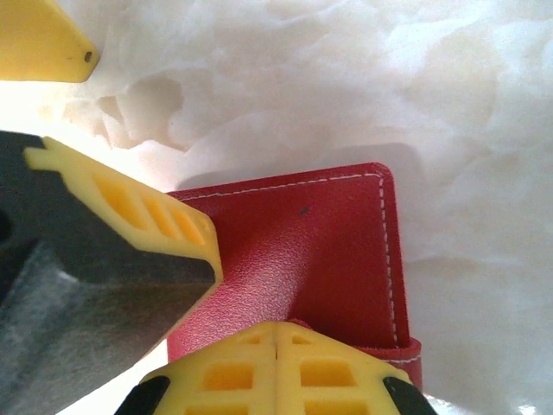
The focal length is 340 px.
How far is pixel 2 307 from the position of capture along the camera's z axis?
0.04 meters

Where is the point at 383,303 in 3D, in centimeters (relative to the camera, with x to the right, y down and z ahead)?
(2.8, 2.5, 9.0)

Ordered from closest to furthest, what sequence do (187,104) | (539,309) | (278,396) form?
(278,396)
(539,309)
(187,104)

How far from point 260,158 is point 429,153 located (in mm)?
51

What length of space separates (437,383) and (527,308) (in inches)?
1.26

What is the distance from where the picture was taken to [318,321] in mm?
95

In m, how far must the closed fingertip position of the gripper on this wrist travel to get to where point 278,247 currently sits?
0.03

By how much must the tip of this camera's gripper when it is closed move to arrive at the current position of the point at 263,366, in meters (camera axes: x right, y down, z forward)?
(-0.003, -0.004, -0.025)

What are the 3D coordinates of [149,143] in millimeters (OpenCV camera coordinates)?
(-47, -25, 127)

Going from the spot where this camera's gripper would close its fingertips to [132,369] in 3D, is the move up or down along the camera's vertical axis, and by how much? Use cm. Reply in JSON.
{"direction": "down", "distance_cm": 2.9}

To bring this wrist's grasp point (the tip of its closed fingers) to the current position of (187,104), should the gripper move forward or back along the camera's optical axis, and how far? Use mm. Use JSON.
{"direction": "forward", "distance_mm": 27}

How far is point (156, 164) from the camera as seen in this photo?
126mm

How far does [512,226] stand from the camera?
0.288ft

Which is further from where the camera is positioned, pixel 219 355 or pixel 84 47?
pixel 84 47

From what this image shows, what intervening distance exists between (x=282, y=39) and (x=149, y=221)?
0.249ft

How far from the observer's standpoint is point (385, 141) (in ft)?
0.32

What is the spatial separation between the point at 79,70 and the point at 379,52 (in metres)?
0.11

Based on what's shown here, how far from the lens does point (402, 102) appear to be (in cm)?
9.6

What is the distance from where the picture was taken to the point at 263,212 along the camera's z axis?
0.326 ft

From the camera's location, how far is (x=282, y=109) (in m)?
0.11

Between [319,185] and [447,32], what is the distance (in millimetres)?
54

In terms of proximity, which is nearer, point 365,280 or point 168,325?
point 168,325

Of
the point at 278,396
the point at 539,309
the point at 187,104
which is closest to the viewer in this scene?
the point at 278,396

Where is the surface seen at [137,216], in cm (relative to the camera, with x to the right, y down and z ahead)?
(-2.5, 0.1, 6.1)

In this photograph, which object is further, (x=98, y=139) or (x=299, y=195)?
(x=98, y=139)

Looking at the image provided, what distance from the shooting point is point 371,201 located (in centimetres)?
9.1
